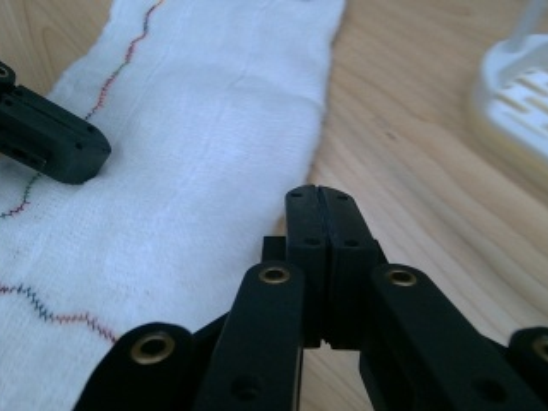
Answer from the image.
**Question:** Who's farther from the camera here, the surface at (408,52) or the surface at (4,141)? Reply in plain English.
**Answer:** The surface at (408,52) is more distant.

**Question:** I want to know how far the surface at (408,52) is from the surface at (293,250). [metres] Reply in plain English.
**Answer:** I'd say 0.184 meters.

**Question:** Can you estimate how far the surface at (317,71) is from the surface at (170,333) (metres)? Reply in plain English.
**Answer:** Looks like 0.170 meters.

**Question:** is the surface at (108,235) nearer to camera compared to the surface at (170,333)
True or false?
**Answer:** false

**Question:** what is distance of the surface at (499,268) to the camera
[metres] Reply in plain English.
**Answer:** I'd say 0.140 meters.

